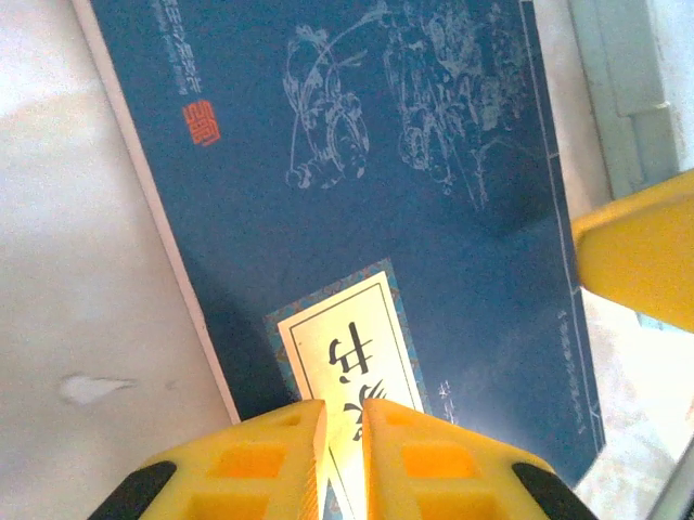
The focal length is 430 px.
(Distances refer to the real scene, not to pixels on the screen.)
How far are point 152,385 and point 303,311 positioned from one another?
0.032m

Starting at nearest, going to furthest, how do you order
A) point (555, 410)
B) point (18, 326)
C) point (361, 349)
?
point (18, 326) → point (361, 349) → point (555, 410)

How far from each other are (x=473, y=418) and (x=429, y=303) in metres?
0.039

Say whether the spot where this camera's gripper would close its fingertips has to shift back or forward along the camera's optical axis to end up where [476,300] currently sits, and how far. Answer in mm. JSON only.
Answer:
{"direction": "forward", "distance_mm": 26}

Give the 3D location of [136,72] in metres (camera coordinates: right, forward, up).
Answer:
(-0.033, 0.068, 0.031)

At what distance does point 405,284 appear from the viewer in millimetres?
103

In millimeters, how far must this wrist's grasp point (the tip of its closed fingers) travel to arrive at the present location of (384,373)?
14

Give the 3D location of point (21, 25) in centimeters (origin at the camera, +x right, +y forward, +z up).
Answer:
(-5.1, 6.8, 3.8)

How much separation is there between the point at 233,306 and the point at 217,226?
0.049ft

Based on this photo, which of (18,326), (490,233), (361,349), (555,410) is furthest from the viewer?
(555,410)

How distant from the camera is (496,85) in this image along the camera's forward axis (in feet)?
0.399

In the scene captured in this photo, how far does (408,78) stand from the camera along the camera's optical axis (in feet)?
0.332

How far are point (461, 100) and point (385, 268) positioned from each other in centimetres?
5.1

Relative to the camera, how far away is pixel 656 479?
229 millimetres

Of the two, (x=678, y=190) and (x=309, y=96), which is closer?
(x=309, y=96)

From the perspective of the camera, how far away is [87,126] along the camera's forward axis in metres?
0.074

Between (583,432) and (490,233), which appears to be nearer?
(490,233)

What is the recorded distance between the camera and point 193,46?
0.072m

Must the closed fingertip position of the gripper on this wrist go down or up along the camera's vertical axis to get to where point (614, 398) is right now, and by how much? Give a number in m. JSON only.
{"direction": "down", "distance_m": 0.028}

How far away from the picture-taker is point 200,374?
0.282ft

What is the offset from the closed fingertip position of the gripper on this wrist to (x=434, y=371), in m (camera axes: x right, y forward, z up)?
(0.024, 0.016, 0.006)

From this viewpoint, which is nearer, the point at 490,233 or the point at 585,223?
the point at 490,233

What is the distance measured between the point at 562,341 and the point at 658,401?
0.439 ft

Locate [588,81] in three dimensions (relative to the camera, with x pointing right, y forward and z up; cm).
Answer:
(10.3, 17.5, 7.5)

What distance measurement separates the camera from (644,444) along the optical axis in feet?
0.717

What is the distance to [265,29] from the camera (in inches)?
3.12
